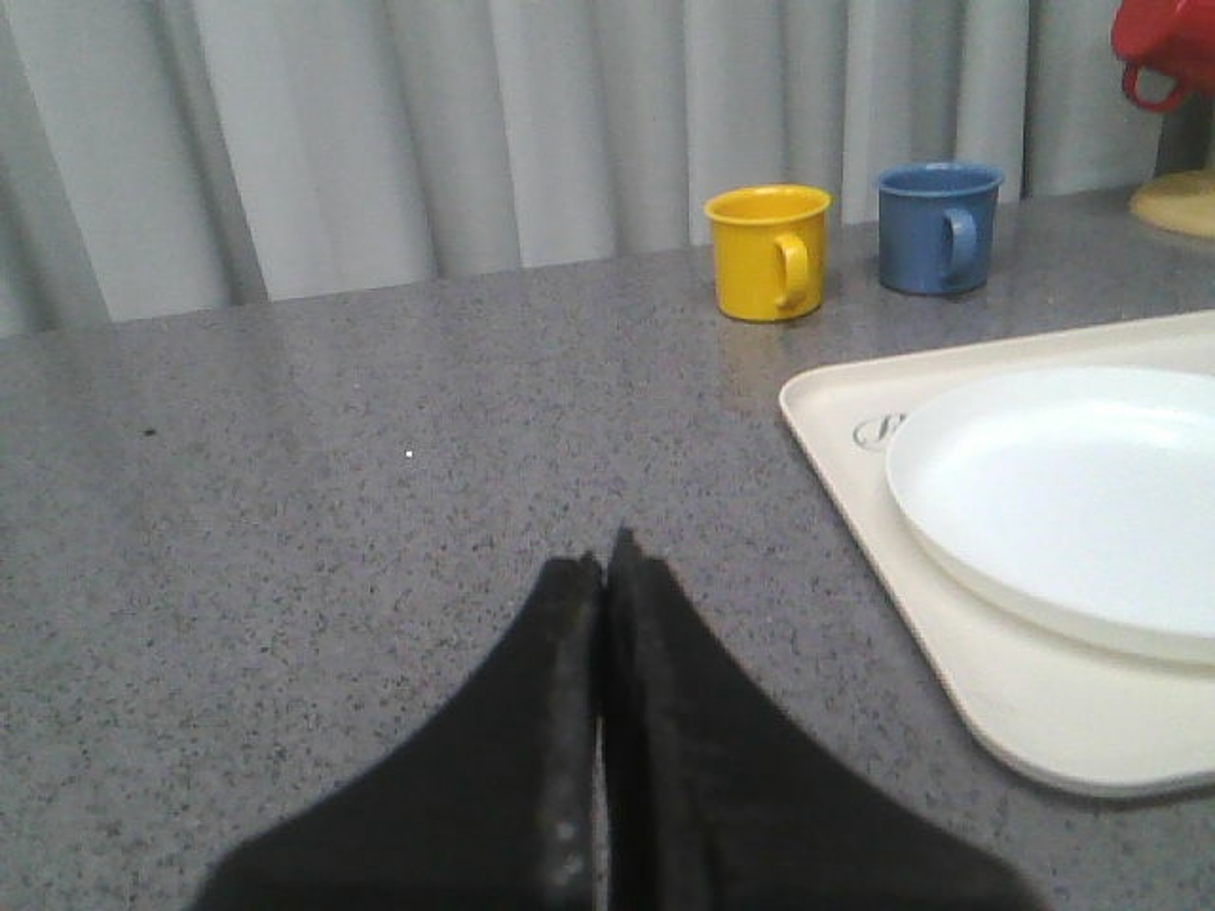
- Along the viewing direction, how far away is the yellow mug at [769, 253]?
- 54.8 centimeters.
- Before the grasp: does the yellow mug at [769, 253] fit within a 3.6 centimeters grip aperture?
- Nope.
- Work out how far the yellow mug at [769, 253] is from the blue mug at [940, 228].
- 10.5 centimeters.
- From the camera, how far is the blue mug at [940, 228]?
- 55.7 centimeters.
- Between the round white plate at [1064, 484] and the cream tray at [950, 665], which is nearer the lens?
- The cream tray.
